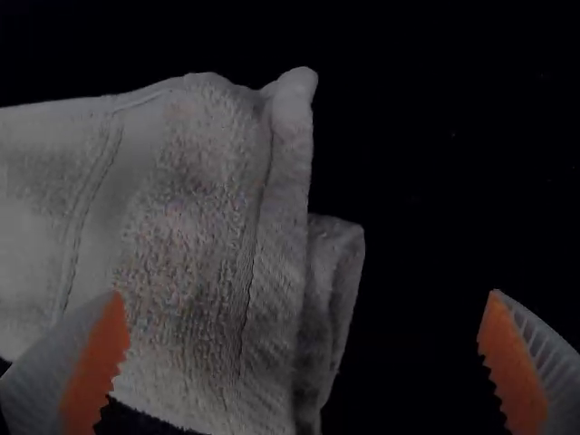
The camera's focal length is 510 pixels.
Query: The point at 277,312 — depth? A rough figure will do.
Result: 13 cm
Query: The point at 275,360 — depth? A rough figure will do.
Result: 13 cm
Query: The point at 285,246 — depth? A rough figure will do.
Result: 13 cm
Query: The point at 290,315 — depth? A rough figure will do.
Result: 13 cm
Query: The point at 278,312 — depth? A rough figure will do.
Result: 13 cm
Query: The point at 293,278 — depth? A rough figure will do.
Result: 13 cm
